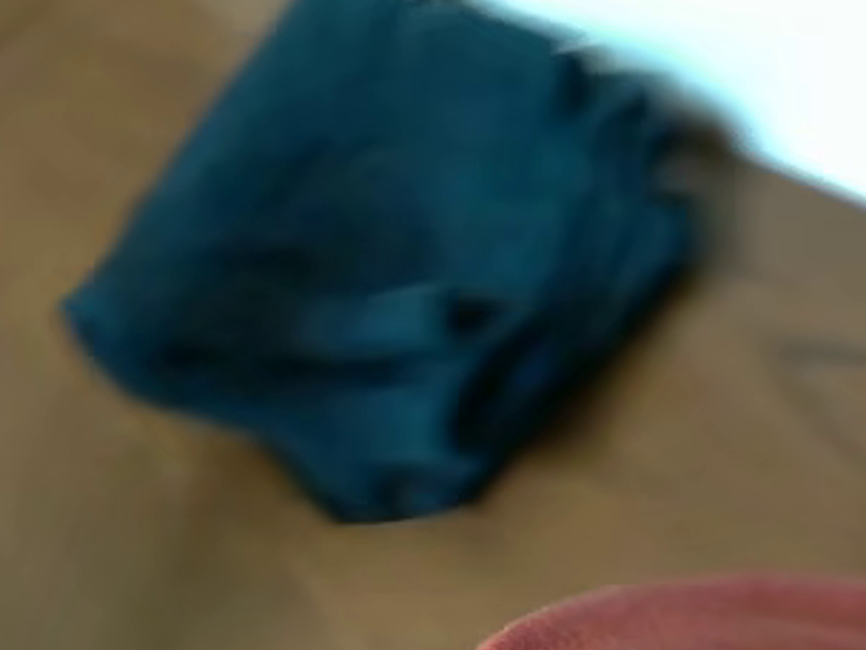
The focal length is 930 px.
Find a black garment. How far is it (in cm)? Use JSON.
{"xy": [397, 255], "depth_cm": 43.8}
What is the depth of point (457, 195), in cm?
44.6
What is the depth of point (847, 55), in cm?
43.1
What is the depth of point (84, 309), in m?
0.476
